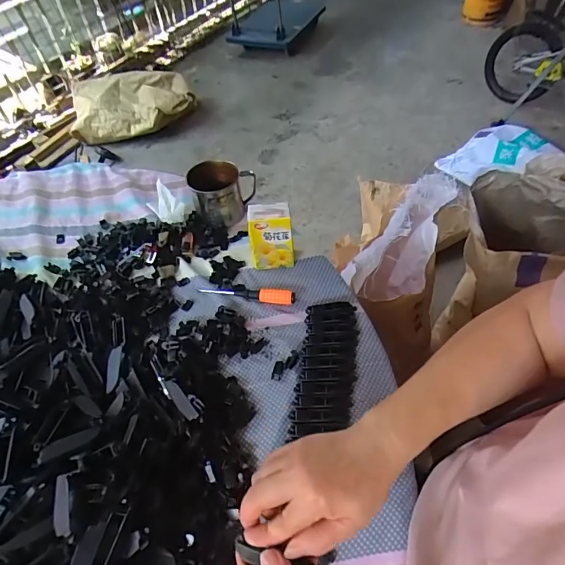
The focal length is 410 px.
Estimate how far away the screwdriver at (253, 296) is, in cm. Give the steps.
Edges: (199, 289), (295, 299)
True size across the view ≈ 14.9 cm
Size in pixels = √((295 - 199)² + (299 - 289)²) = 97 px
Depth = focal length · true size / size in pixels = 410 · 14.9 / 97 = 63.0 cm
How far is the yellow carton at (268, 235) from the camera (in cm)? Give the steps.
Edges: (270, 204), (270, 268)
True size across the view ≈ 10.2 cm
Size in pixels = 268 - 204 = 64 px
Depth = focal length · true size / size in pixels = 410 · 10.2 / 64 = 65.3 cm
